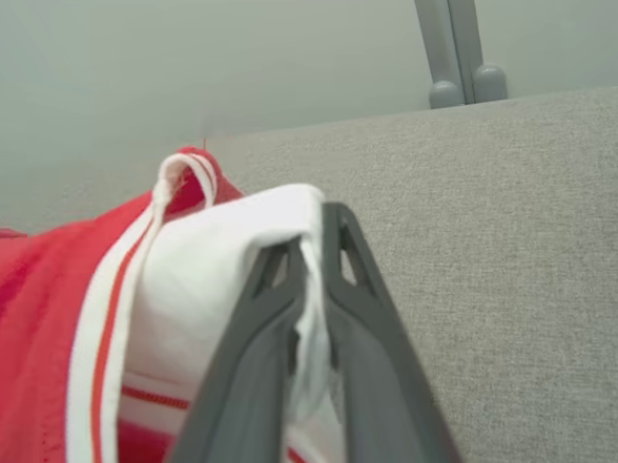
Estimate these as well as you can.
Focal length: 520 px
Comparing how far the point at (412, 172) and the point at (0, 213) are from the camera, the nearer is the point at (412, 172).
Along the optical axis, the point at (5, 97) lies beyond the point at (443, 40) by 263 mm.
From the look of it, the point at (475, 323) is 223 mm from the camera.
